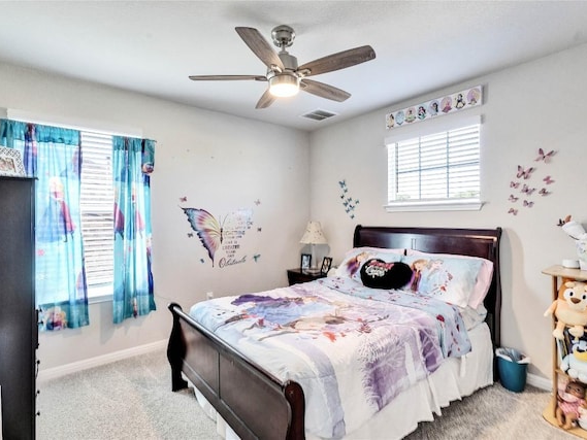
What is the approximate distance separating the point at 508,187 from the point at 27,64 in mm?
4187

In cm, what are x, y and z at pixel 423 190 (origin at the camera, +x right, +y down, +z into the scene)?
(140, -32, 340)

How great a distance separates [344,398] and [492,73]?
294 cm

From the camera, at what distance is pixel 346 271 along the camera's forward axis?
344cm

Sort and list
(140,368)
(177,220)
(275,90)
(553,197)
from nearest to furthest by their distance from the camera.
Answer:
(275,90), (553,197), (140,368), (177,220)

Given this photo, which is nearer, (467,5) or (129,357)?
(467,5)

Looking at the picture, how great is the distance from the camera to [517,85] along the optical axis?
2678 millimetres

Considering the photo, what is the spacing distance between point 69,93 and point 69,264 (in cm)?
154

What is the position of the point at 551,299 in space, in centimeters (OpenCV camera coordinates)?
(204, 63, 249)

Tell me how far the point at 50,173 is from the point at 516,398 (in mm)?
4226

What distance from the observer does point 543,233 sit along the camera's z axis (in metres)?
2.55

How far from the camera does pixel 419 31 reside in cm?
217

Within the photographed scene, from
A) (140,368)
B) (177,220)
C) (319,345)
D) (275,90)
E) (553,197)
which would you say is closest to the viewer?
(319,345)

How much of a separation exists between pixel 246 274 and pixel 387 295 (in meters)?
1.93

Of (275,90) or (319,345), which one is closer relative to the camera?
(319,345)

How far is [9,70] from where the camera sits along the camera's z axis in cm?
263

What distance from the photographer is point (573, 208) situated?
2.40 metres

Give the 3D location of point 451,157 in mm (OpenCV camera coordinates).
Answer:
(1573, -627, 3152)

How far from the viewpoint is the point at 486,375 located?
2582 mm

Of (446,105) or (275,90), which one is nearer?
(275,90)

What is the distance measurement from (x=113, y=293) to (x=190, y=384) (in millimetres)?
1191

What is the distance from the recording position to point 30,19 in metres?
2.03

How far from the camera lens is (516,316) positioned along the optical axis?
2690 millimetres
